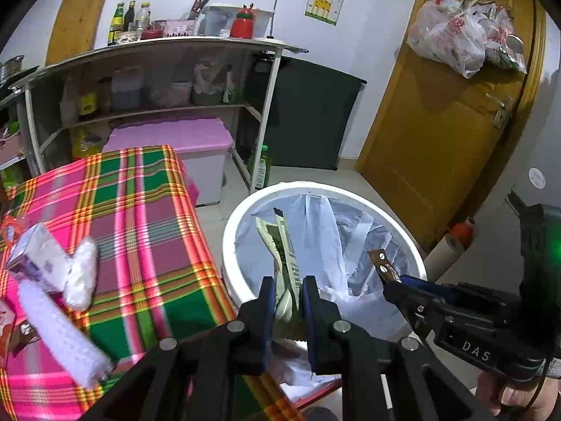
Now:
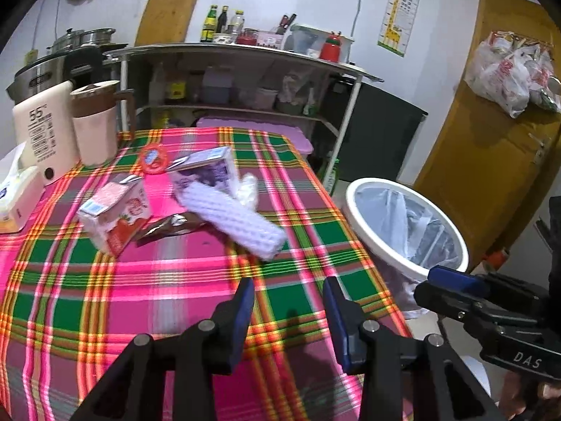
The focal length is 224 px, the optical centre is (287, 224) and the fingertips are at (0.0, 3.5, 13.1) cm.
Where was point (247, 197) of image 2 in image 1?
[74, 286]
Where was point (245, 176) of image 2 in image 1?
[79, 245]
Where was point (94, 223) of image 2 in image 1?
out of view
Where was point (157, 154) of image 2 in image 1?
[13, 229]
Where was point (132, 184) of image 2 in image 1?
out of view
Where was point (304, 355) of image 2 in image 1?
out of view
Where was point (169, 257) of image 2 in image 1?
[33, 371]
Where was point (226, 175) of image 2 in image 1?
[39, 271]
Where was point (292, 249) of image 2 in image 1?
[133, 356]
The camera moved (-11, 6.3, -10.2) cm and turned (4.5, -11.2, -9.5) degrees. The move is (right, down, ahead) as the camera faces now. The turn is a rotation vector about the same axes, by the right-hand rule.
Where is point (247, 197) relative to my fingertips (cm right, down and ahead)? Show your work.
In image 1: (74, 286)
Lens distortion: too large to triangulate
Depth by eye ≈ 24.3 cm
Right of the camera = (x − centre x) × depth ÷ focal length = (247 − 287) × 24.3 ÷ 224 = -4.3 cm
Down from the camera = (y − centre y) × depth ÷ focal length = (197 − 224) × 24.3 ÷ 224 = -2.9 cm
From the fingertips = (right, down, depth) − fingertips = (-4.3, -2.9, 24.3) − (0.0, 3.5, 13.1) = (-4.3, -6.4, 11.2) cm
Is that point where the fingertips would close? no
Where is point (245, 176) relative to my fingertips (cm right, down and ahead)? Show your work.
In image 1: (79, 245)
Lens distortion: too large to triangulate
Depth by eye ≈ 27.1 cm
Right of the camera ≈ -5.2 cm
Down from the camera ≈ -6.0 cm
From the fingertips = (right, down, depth) − fingertips = (-5.2, -6.0, 27.1) − (0.0, 3.5, 13.1) = (-5.2, -9.5, 14.0) cm
Is that point where the fingertips would close? no
